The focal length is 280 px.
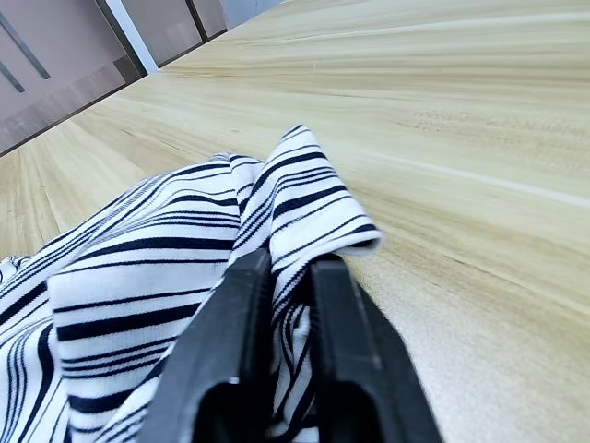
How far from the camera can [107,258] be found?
0.09 meters

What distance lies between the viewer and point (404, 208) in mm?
126

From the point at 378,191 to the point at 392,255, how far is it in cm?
4.3

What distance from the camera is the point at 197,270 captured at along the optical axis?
10.2cm

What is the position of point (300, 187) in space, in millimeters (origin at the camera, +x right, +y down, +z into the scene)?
(2, -18, 99)

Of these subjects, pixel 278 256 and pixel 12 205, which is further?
pixel 12 205

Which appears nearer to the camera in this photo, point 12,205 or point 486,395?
point 486,395

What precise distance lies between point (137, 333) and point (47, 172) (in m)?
0.38

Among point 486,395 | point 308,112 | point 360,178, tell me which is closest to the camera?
point 486,395

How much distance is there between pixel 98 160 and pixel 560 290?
38.9 centimetres

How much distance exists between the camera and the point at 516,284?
0.09 m

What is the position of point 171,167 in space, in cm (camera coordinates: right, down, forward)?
(-10.6, -6.0, 24.3)

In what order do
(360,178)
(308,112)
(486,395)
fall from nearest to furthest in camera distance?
(486,395), (360,178), (308,112)

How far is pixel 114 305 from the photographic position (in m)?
0.08

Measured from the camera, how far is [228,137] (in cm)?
24.9

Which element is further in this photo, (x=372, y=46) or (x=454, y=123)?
(x=372, y=46)

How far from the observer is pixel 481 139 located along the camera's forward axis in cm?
14.4

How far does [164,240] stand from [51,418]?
6.5cm

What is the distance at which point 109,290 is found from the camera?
0.271 feet

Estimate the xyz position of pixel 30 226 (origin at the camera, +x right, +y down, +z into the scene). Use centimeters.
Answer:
(-23.5, -1.0, 24.8)

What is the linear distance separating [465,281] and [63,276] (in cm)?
12.6

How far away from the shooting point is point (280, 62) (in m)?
0.35

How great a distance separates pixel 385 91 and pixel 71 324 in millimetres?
231
